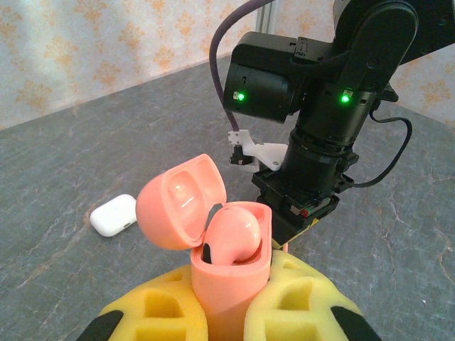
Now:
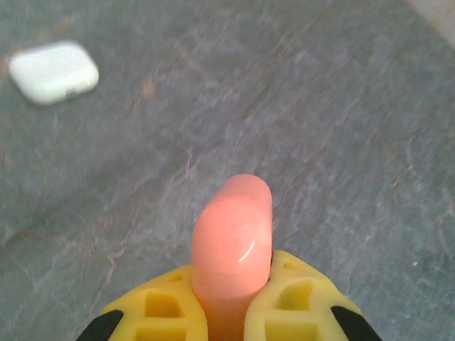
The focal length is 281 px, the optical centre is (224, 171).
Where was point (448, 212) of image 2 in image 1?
[446, 248]
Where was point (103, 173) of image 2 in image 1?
[154, 275]
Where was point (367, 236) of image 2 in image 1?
[370, 284]
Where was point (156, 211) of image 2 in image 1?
hidden
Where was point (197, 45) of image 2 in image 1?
hidden
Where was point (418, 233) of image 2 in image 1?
[420, 273]
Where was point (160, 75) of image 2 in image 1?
hidden
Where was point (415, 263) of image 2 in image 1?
[424, 301]
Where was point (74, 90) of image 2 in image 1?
[128, 223]
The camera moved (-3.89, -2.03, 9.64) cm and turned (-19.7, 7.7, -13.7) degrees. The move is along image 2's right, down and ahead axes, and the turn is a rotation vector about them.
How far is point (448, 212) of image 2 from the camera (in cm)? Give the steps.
Same point in image 1: (446, 248)
Lens distortion: small
Without the rotation = (446, 248) rotated by (19.7, -7.7, 13.7) degrees = (370, 187)
Disparity in x = 370 − 448 = -78 px
Pixels from centre = 370 − 224 = 146 px
Depth = (focal length × move right − pixels from centre × move ahead) / disparity = (281 × (-3.89) − 146 × 9.64) / (-78) = (-1093.09 − 1407.44) / (-78) = -2500.53 / (-78) = 32.1 cm
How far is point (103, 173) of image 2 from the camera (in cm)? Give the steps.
Same point in image 1: (154, 275)
Lens distortion: small
Without the rotation = (154, 275) rotated by (19.7, -7.7, 13.7) degrees = (106, 154)
Disparity in y = 154 − 173 = -19 px
Pixels from centre = 154 − 171 = -17 px
Depth = (focal length × move down − pixels from centre × move ahead) / disparity = (281 × (-2.03) − (-17) × 9.64) / (-19) = (-570.43 − (-163.88)) / (-19) = -406.55 / (-19) = 21.4 cm
